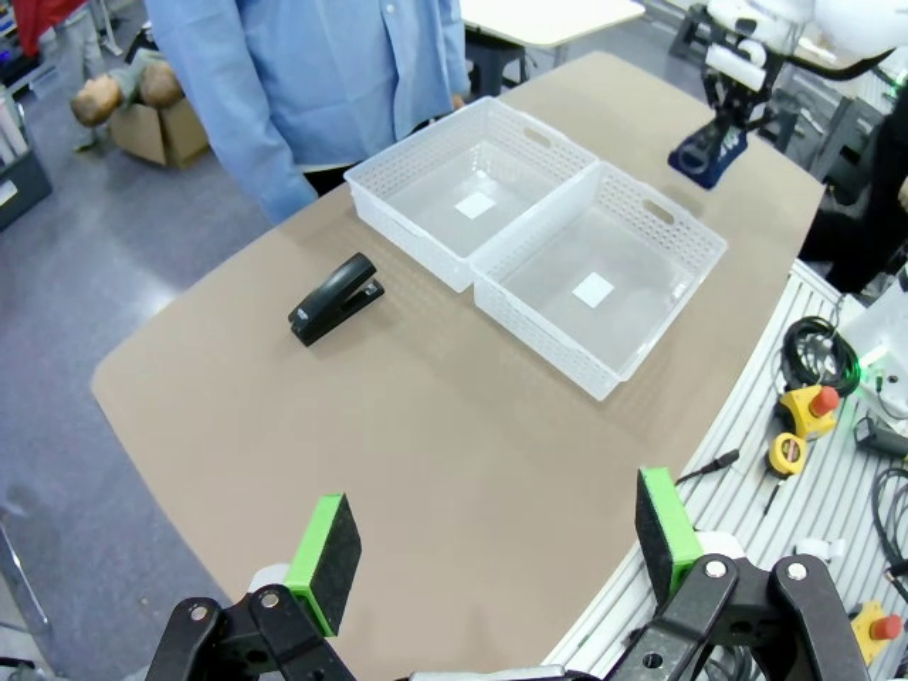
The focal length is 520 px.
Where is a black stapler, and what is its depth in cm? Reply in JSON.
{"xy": [348, 290], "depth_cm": 56.7}
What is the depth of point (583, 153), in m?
0.690
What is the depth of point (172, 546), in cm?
125.7
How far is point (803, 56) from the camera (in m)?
1.638
